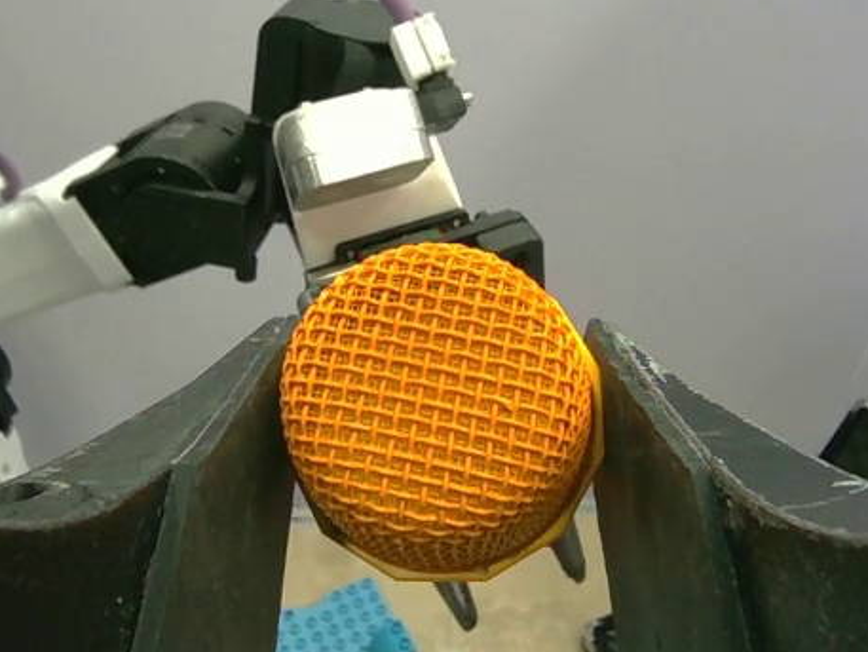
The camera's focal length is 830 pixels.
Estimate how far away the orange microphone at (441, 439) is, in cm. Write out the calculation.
Physical span: about 4.7 cm
Opposite edges: (441, 244), (441, 580)
Span in pixels = 580 - 244 = 336 px
Depth = focal length * physical span / span in pixels = 830 * 4.7 / 336 = 11.6 cm
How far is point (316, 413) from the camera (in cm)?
11.6
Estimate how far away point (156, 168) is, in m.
0.348
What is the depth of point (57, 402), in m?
0.837
